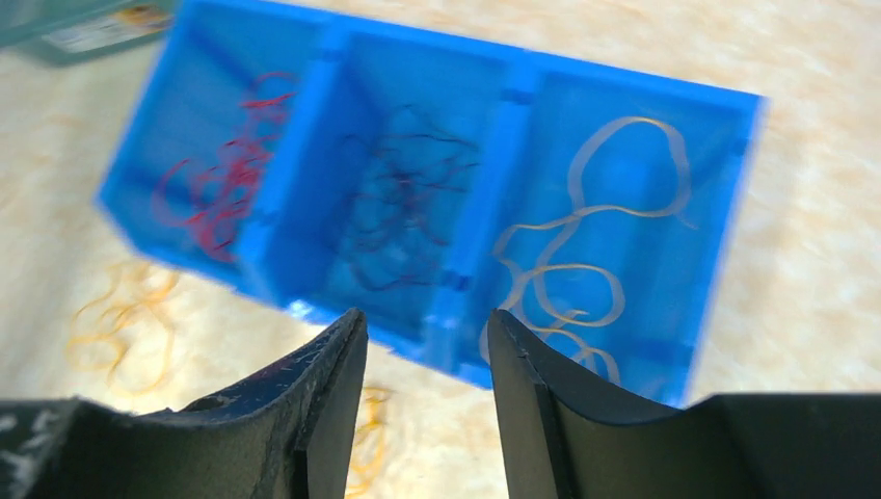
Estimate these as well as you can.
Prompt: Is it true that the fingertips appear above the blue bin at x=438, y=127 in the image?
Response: no

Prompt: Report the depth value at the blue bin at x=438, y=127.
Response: 43.0cm

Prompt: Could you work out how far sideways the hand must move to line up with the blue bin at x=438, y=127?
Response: 0.3cm right

